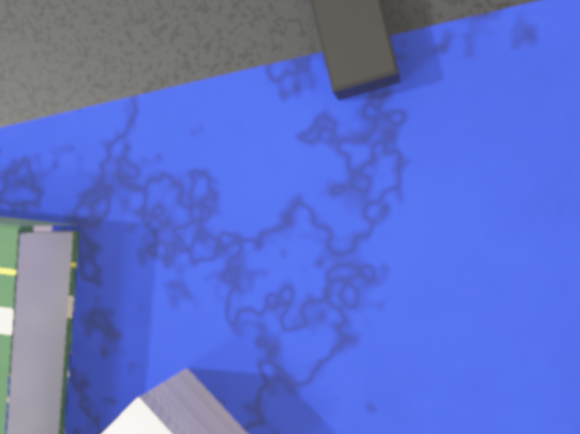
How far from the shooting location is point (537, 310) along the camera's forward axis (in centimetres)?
19.7

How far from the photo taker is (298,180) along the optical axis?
213 millimetres

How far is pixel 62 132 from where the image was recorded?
23.0cm

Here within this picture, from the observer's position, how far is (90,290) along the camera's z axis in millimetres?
228

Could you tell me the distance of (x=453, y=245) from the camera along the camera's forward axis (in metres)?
0.203

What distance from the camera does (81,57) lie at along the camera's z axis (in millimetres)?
231

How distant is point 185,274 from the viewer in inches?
8.69

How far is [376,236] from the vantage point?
0.208 meters

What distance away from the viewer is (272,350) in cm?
21.4
